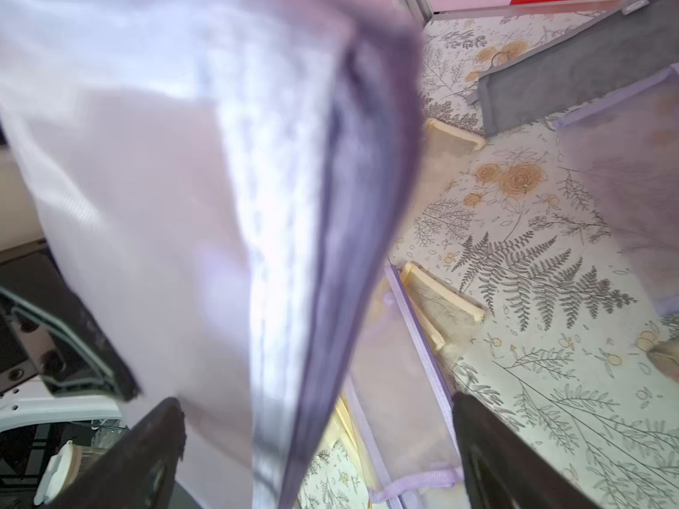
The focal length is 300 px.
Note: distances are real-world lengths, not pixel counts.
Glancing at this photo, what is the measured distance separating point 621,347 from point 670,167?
0.170 meters

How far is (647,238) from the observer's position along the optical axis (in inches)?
11.73

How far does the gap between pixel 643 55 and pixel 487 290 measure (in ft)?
0.990

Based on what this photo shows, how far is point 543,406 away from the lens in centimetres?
29.3

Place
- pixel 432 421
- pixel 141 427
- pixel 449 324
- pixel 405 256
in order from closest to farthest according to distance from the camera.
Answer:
pixel 141 427 → pixel 432 421 → pixel 449 324 → pixel 405 256

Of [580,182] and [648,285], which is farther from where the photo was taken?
[580,182]

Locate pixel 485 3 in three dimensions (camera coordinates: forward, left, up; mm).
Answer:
(559, -264, 428)

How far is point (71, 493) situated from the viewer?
58mm

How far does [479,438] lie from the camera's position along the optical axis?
0.086m

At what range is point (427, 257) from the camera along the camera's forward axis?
1.378 feet

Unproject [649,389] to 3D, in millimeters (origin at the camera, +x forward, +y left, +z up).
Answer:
(262, -244, -100)

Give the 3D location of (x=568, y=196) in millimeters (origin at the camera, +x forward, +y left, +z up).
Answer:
(350, -250, 60)

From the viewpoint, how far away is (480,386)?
325 mm

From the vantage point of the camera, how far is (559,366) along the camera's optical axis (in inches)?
11.73

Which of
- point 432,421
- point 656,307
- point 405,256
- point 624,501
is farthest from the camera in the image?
point 405,256

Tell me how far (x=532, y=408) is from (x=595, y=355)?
0.230ft

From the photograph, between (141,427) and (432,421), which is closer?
(141,427)

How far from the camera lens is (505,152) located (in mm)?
413

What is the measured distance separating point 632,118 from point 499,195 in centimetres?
14.0

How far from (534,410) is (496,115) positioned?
35.3 cm

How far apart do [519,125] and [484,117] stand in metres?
0.053

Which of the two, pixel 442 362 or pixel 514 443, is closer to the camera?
pixel 514 443

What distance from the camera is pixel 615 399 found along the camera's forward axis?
10.63 inches
